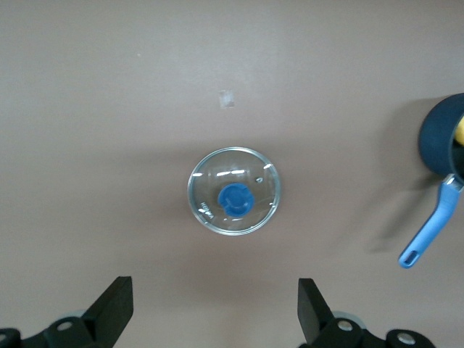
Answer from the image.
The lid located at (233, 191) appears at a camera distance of 18.9 in.
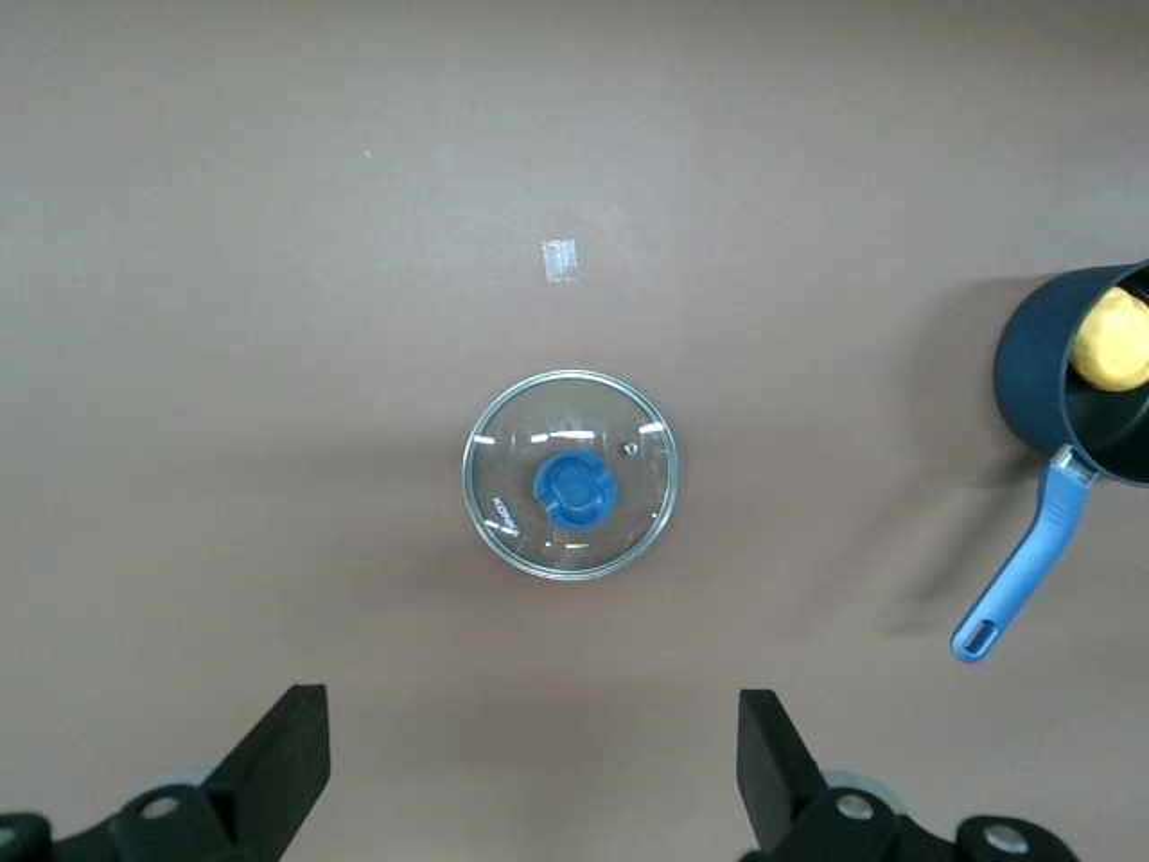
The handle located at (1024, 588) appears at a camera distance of 19.9 in.
